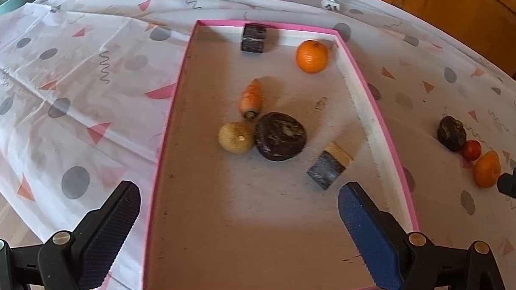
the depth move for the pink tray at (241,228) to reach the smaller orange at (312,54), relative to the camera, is farther
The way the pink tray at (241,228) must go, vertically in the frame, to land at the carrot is up.
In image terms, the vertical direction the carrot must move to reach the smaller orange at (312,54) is up.
